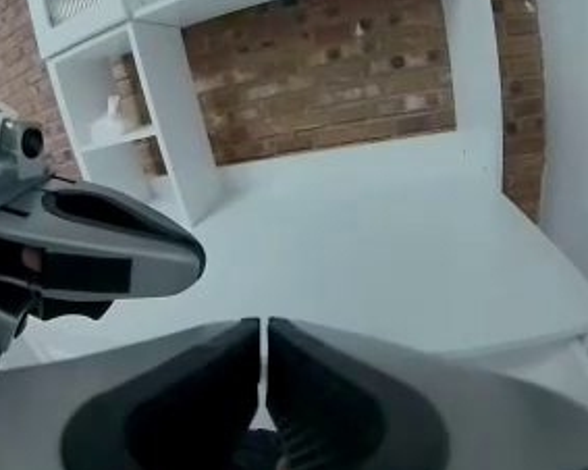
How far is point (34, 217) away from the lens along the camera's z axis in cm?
11.6

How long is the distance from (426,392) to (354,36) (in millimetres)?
899

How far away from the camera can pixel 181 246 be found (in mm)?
149

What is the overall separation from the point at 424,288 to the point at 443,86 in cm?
64.4

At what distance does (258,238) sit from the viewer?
660 millimetres

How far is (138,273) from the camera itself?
13.6 centimetres

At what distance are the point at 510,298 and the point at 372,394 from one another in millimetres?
407

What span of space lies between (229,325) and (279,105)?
2.863ft

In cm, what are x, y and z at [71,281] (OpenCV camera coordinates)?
(-9.7, 2.5, 12.3)

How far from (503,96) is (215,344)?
1030mm

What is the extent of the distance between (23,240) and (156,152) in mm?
1003

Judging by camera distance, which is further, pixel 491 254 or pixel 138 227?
pixel 491 254

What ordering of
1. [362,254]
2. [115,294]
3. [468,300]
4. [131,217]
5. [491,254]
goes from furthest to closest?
1. [362,254]
2. [491,254]
3. [468,300]
4. [131,217]
5. [115,294]

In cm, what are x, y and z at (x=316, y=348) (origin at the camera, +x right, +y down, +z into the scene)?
(0.7, 3.3, 9.2)

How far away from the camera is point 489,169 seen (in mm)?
612

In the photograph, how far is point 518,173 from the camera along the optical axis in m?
0.892

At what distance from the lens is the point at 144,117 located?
0.931m

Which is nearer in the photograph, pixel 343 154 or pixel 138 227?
pixel 138 227

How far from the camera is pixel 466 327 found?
36.1 cm

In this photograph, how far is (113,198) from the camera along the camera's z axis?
0.520ft

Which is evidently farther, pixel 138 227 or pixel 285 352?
pixel 138 227

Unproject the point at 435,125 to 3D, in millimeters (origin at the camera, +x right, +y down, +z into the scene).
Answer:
(420, -303, 847)

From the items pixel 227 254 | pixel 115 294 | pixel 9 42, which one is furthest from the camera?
pixel 9 42
